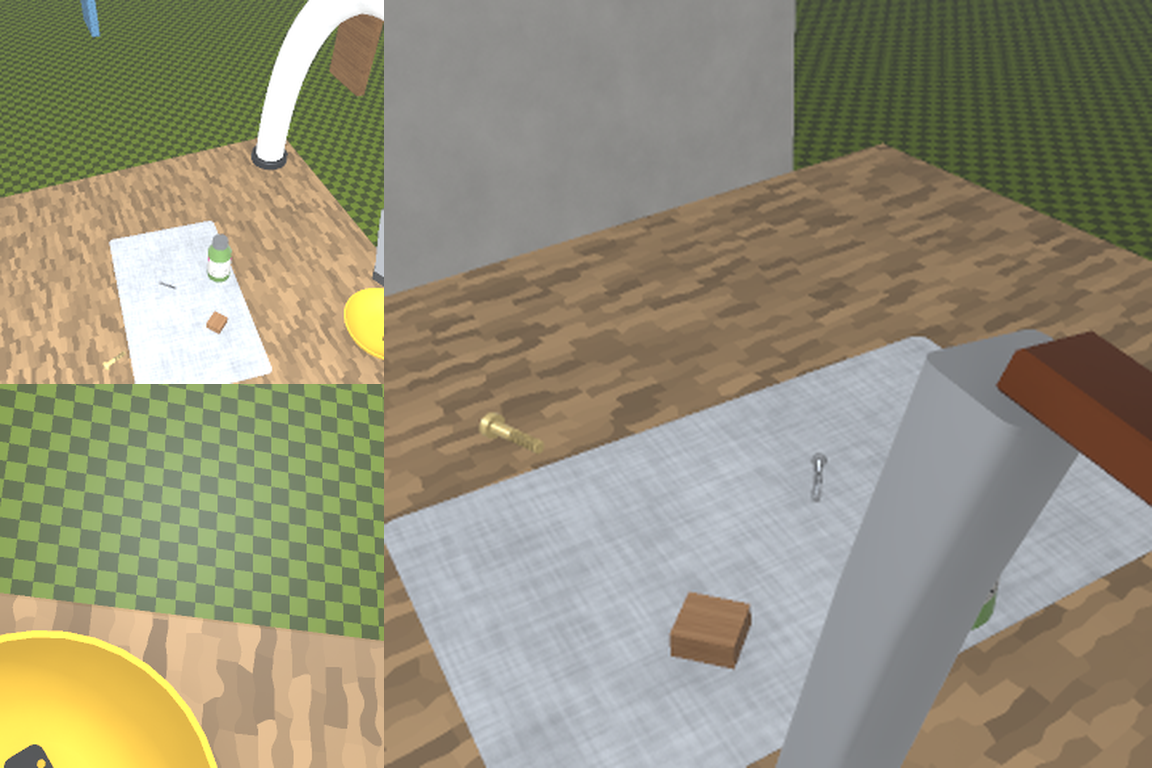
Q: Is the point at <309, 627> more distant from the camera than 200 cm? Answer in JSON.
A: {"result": false}
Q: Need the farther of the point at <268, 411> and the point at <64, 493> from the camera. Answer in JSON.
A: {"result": "point at <268, 411>"}
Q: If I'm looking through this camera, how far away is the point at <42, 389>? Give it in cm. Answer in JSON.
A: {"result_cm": 104.2}
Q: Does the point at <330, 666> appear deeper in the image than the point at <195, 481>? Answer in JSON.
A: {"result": false}
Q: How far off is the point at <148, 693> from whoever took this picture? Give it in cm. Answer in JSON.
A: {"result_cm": 25.0}
